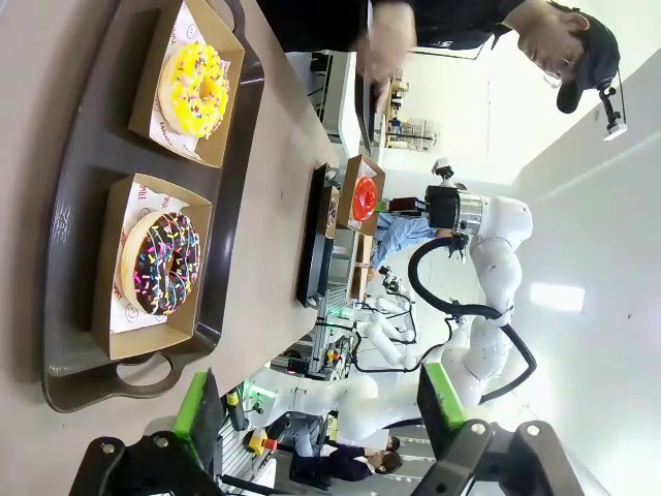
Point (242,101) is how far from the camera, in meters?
Close to 0.460m.
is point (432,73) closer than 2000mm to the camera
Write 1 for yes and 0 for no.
0
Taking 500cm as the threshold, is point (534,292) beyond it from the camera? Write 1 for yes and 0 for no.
0
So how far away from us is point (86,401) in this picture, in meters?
It's 0.226m away.
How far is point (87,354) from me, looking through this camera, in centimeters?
About 25.6cm.
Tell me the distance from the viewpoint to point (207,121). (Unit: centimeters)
That's 32.7cm.
